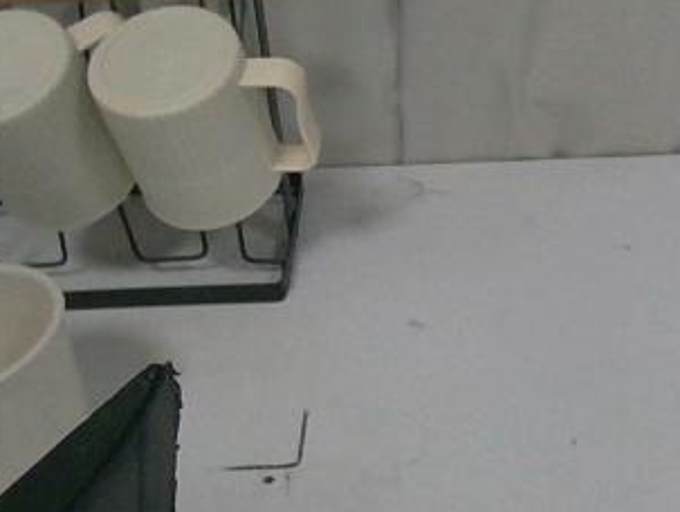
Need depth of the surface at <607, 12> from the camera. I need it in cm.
55 centimeters.
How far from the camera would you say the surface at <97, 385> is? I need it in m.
0.49 meters.
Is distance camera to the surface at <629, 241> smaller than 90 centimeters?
Yep.
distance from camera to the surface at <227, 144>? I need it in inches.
18 inches.
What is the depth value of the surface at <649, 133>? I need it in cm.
62 centimeters.
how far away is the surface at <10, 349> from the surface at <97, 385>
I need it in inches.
3 inches.
